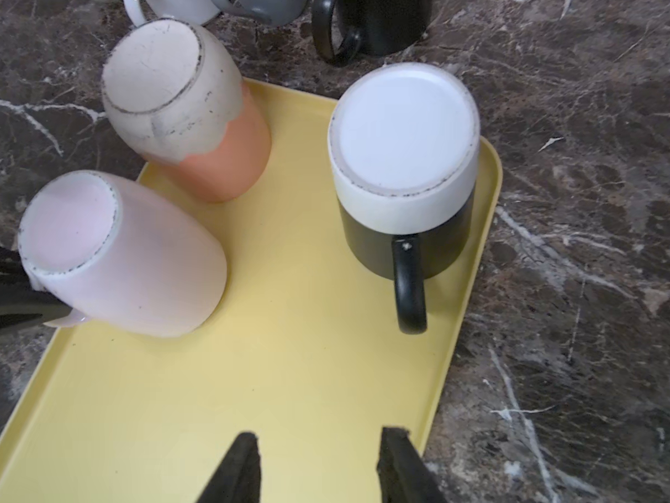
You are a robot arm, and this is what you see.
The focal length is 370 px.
gap between jaw tips and the pale pink mug located at (112, 249)? In inches, please. Return JSON.
Answer:
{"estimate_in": 5.6}
Estimate how far from the lens the yellow tray located at (300, 367) is. In inches, please. Return JSON.
Answer:
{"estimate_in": 9.7}
Give me the side offset to the yellow tray located at (300, 367), measured from the fingertips. In inches, please. Return JSON. Count right as positive.
Answer:
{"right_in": -0.4}
